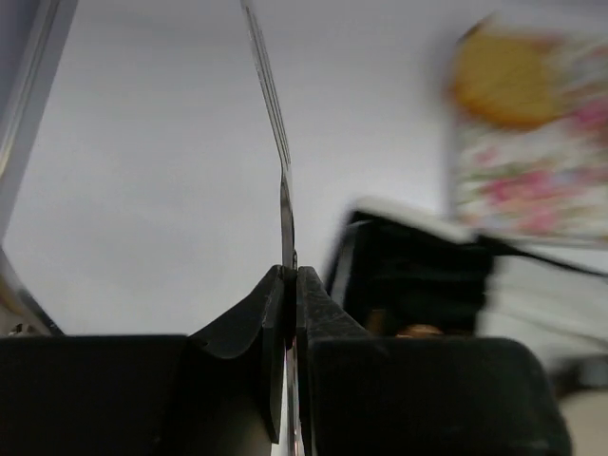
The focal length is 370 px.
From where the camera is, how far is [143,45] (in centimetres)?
37.1

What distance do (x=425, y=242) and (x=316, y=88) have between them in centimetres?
18.6

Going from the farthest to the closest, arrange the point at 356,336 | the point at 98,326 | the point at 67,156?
the point at 67,156 → the point at 98,326 → the point at 356,336

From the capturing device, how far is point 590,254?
359mm

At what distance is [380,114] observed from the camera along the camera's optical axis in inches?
14.68

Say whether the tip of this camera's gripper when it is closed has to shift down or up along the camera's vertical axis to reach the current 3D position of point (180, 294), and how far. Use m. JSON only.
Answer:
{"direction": "down", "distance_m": 0.038}

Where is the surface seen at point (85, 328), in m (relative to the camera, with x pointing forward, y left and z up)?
(0.322, 0.194, -0.083)

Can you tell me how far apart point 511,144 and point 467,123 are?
0.050m

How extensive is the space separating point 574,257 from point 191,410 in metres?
0.418

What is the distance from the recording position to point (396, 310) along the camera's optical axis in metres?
0.326

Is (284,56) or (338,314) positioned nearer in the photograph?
(338,314)

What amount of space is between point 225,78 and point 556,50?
0.350 meters

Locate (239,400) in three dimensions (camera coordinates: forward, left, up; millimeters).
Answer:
(53, 10, -24)

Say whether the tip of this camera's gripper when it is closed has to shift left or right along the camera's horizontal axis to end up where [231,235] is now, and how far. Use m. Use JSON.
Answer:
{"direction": "left", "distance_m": 0.063}

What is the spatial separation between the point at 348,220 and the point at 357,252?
3.7cm

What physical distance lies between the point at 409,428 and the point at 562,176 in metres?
0.429

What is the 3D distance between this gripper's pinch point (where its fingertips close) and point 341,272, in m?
0.182

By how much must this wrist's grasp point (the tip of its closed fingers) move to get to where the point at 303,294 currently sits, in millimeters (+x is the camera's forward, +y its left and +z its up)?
(-42, -5, -2)

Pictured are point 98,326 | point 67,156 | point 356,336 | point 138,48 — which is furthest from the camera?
point 138,48

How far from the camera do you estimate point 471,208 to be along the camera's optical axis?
0.358 meters

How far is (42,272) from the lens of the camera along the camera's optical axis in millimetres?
328

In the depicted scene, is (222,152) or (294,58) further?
(294,58)

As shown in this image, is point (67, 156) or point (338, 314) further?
point (67, 156)

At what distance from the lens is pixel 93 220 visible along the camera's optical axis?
1.107ft

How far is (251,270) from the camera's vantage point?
13.25 inches

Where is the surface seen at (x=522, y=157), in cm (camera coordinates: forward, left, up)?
(37.1, -21.7, 7.7)

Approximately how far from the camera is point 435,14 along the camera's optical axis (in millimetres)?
399
